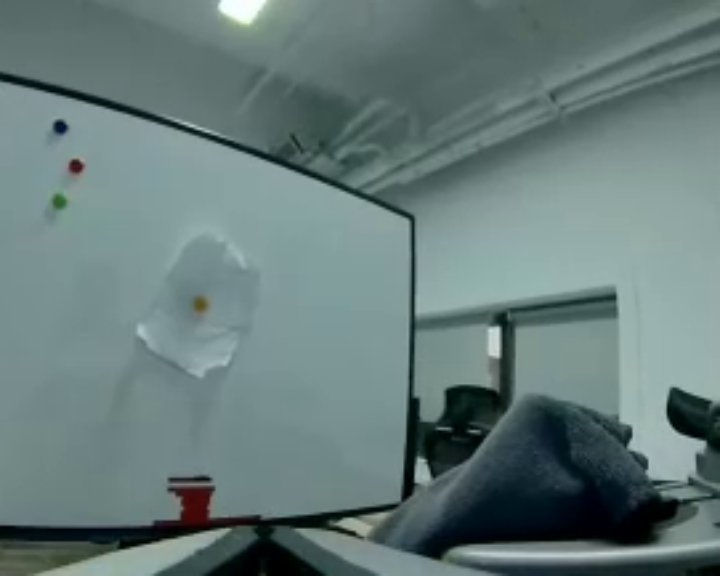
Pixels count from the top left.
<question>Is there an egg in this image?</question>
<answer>no</answer>
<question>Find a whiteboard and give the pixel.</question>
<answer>(168, 362)</answer>
